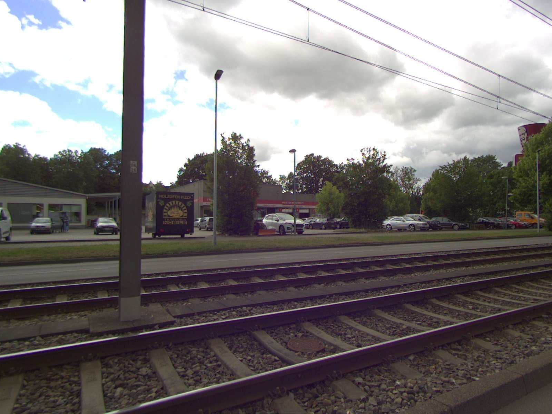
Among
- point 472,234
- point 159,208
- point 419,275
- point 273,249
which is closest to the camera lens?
point 419,275

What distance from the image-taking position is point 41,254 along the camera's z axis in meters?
12.5

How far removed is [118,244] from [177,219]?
16.5m

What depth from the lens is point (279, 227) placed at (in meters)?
26.1

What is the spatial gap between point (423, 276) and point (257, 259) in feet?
17.6

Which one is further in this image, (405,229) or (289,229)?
(405,229)

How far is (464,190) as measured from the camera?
39.0 metres

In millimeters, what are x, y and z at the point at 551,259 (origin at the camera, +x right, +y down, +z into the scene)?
(8397, 1556, 10365)

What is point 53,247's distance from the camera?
13.7 meters

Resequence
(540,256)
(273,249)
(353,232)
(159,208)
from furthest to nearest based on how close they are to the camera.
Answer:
(353,232), (159,208), (273,249), (540,256)

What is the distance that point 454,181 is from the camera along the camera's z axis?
131 ft

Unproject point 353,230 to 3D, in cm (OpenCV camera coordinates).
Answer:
(636, 187, 2790)

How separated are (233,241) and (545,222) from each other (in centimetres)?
3881

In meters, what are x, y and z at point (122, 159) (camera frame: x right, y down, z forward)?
(-2.01, -0.60, 4.47)

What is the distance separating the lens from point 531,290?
21.5 feet

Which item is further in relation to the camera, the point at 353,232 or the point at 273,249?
the point at 353,232

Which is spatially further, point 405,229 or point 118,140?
point 405,229

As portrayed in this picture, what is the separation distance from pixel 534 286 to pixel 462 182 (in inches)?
1364

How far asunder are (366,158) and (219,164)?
15.4m

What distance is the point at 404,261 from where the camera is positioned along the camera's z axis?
10.6 metres

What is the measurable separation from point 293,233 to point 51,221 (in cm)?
2560

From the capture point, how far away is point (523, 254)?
12049mm

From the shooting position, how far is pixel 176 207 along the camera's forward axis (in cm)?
2048
